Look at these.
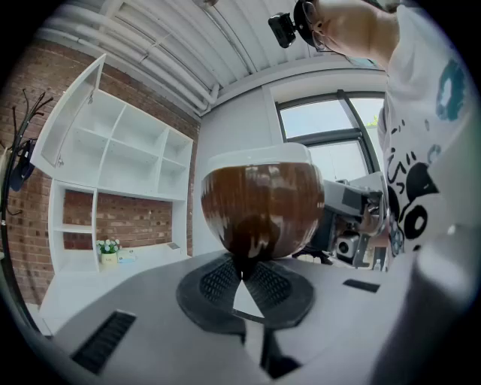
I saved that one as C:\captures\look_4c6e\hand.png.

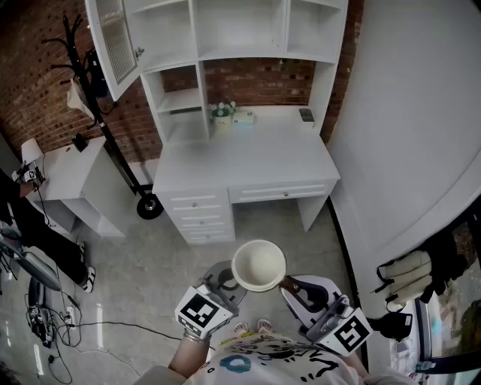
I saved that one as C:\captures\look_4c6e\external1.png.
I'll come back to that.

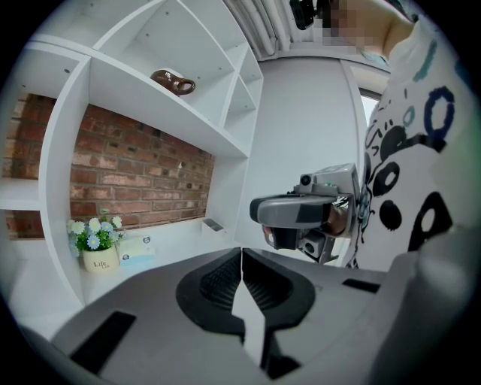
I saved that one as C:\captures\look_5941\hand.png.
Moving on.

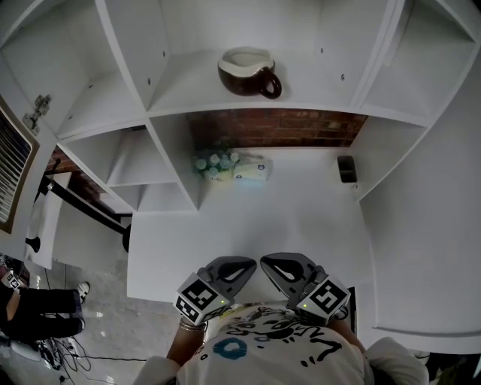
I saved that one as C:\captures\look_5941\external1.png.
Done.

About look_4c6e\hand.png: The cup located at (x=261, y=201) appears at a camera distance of 0.07 m.
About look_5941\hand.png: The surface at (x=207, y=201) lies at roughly 0.85 m from the camera.
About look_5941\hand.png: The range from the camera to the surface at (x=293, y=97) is 0.83 m.
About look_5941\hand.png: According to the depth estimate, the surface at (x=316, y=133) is 0.75 m from the camera.
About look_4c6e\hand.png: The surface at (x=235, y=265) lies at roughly 0.09 m from the camera.
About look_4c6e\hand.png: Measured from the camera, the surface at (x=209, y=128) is 1.51 m away.
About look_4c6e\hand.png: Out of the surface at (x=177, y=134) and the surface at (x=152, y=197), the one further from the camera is the surface at (x=177, y=134).
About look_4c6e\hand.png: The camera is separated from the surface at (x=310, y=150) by 1.15 m.
